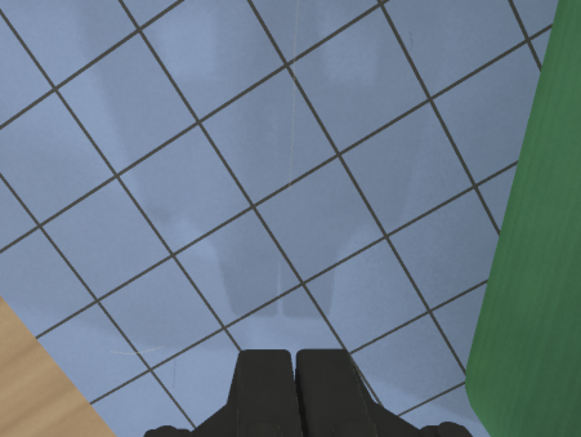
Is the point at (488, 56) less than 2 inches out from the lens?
Nope
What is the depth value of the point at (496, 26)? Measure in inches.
4.1 inches
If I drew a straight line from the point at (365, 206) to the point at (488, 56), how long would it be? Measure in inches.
1.5 inches
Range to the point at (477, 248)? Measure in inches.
4.5 inches
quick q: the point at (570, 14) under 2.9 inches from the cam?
Nope
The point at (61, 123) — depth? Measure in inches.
4.0 inches
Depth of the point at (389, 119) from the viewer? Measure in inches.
4.2 inches
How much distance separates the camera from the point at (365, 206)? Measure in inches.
4.4 inches
